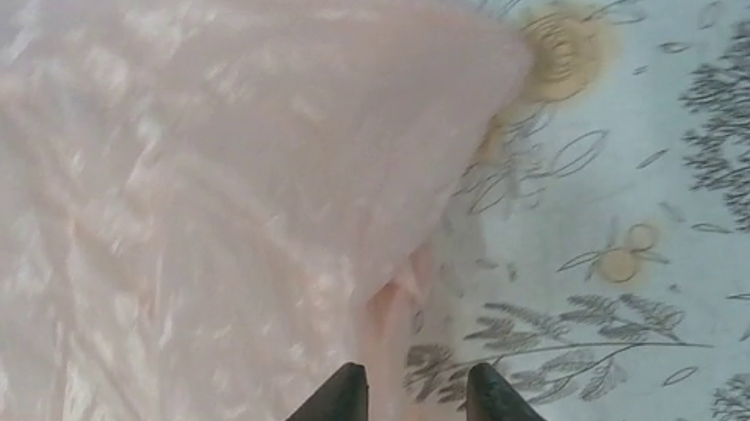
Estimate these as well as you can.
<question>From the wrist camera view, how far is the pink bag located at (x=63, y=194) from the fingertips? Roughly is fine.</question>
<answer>17 cm</answer>
